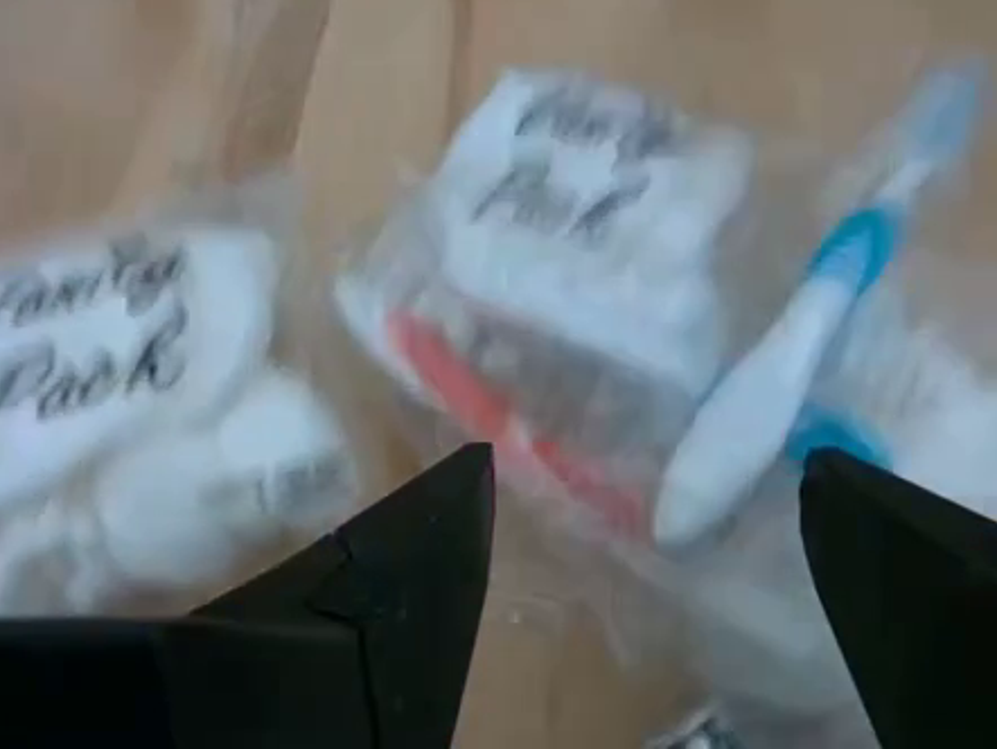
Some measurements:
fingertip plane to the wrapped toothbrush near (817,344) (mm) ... 17
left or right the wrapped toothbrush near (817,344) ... right
